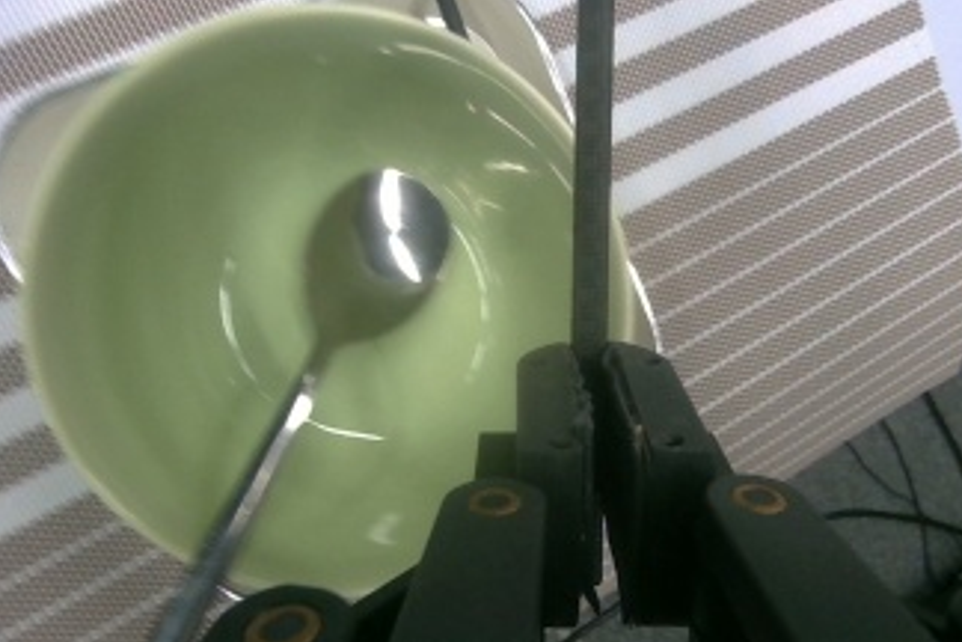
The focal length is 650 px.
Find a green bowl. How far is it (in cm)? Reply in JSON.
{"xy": [298, 96], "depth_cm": 14.8}
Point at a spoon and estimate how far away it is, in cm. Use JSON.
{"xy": [381, 236], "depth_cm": 16.9}
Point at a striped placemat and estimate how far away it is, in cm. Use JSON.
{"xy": [797, 194], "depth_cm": 23.5}
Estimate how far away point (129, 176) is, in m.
0.131
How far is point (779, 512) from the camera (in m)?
0.068
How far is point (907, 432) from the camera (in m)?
1.113
